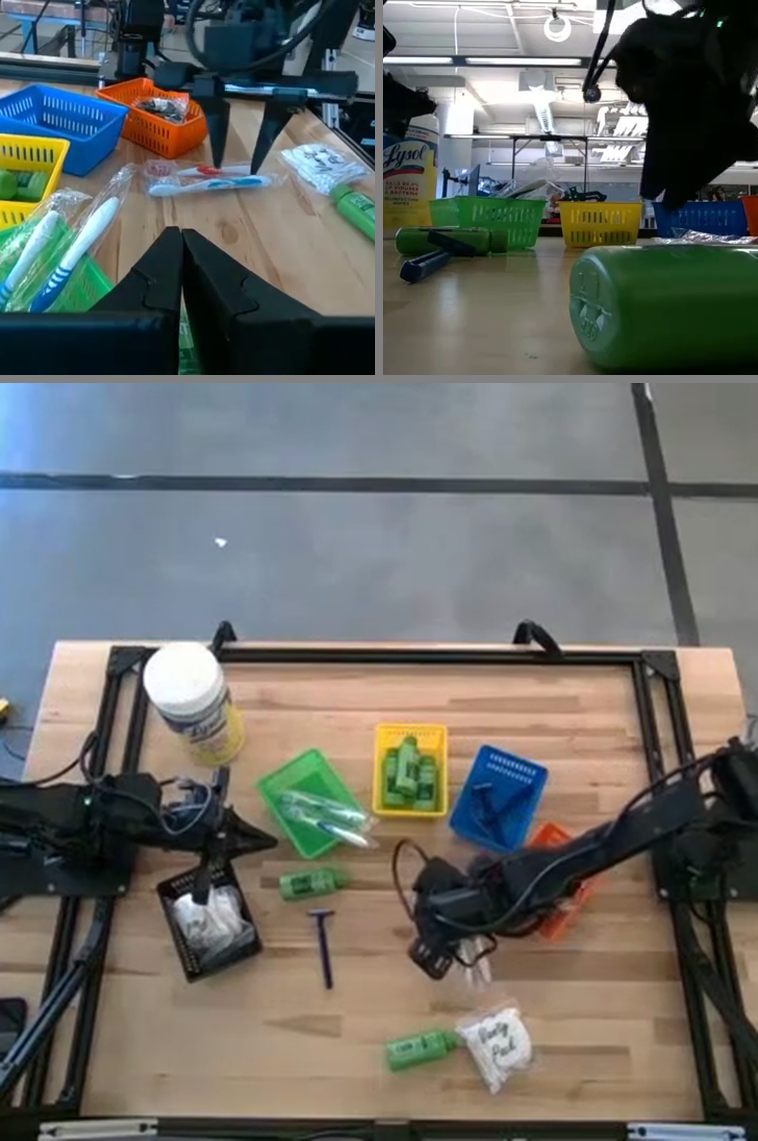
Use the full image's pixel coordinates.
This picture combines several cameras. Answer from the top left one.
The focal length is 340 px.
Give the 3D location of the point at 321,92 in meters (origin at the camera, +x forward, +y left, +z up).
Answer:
(0.286, -0.107, 0.077)

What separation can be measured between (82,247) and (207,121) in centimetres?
18.9

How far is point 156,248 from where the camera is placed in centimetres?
8.6

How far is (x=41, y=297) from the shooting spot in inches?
7.40

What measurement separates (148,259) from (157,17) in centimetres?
59.3

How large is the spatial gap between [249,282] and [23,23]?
1.709 meters

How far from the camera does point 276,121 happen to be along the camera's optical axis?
322mm

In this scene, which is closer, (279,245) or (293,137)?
(279,245)

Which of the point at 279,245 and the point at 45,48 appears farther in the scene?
the point at 45,48

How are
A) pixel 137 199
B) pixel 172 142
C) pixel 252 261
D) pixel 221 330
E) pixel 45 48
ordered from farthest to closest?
pixel 45 48, pixel 172 142, pixel 137 199, pixel 252 261, pixel 221 330

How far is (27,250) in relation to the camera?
0.199 meters

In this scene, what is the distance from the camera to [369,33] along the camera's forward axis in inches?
177.96

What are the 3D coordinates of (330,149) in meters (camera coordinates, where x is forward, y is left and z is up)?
(0.476, -0.190, 0.051)

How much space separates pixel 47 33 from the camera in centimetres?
169.5

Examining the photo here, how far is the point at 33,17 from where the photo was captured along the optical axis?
138.1cm

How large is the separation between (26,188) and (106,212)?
12.6 cm

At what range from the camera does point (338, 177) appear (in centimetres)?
43.4
